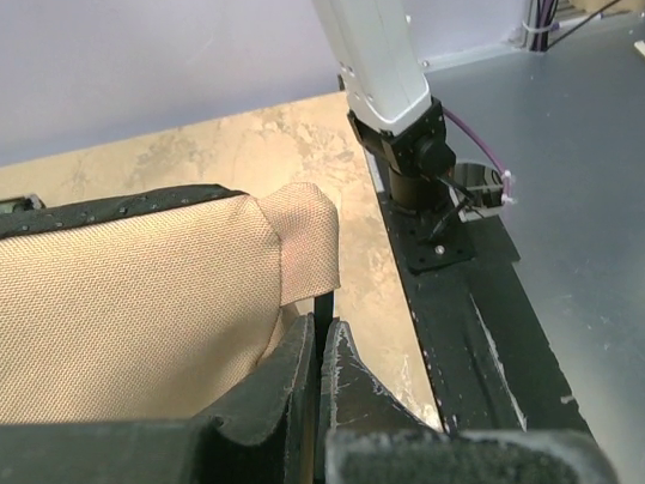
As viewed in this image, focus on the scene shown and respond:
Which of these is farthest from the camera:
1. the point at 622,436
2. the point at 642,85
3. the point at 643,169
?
the point at 642,85

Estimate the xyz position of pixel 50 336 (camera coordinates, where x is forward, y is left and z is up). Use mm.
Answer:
(129, 74, -26)

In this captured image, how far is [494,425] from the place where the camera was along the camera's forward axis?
37.2 centimetres

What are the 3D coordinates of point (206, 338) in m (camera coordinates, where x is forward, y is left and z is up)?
(0.138, 0.034, -0.028)

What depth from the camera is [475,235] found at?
1.630 feet

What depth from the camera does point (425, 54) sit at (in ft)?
2.355

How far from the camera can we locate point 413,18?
0.677 meters

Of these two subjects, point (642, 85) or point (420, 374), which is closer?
point (420, 374)

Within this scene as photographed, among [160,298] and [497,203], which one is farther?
[497,203]

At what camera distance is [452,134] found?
0.611m

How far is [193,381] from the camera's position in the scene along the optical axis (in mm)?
144

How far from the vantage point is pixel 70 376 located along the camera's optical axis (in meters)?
0.131

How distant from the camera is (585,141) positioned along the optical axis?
21.81 inches

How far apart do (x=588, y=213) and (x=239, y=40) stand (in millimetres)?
513

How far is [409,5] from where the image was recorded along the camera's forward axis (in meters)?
0.662

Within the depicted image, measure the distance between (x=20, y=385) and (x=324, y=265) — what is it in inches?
3.50

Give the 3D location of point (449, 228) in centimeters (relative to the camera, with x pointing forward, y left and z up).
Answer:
(49.8, -13.7, 1.5)

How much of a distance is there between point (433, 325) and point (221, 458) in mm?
421

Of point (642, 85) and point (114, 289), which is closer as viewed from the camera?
point (114, 289)

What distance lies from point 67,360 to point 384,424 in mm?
100

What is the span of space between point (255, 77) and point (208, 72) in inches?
2.69

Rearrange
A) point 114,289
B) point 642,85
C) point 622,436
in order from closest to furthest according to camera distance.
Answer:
point 114,289 < point 622,436 < point 642,85

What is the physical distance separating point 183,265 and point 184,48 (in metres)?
0.629
